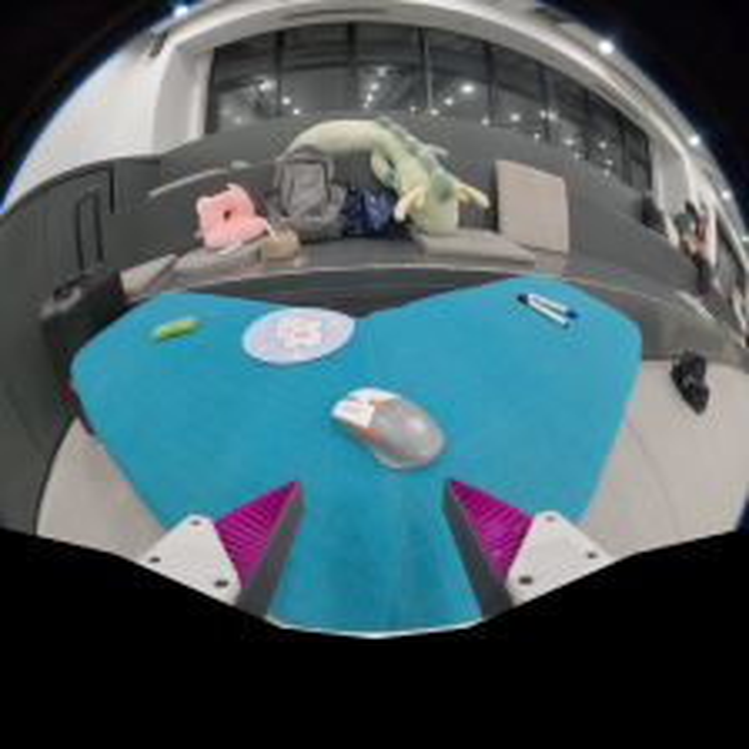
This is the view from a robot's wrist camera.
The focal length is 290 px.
- Would rotating the camera to the left push the pink plush toy further from the centre of view?
[a] yes
[b] no
- b
- Which edge of the image, right or left, should be trimmed inward to remove the grey computer mouse while keeping the pink plush toy?
[a] right
[b] left
- a
- If you crop this photo from the bottom edge upward, is the grey computer mouse the last of the two to be cut away, compared with the pink plush toy?
[a] no
[b] yes
- a
- Someone says the grey computer mouse is nearer to the camera than the pink plush toy. Are they right?
[a] yes
[b] no
- a
- Treating the picture as a map oriented with north at the top, which is further south: the grey computer mouse or the long green plush?
[a] the long green plush
[b] the grey computer mouse
- b
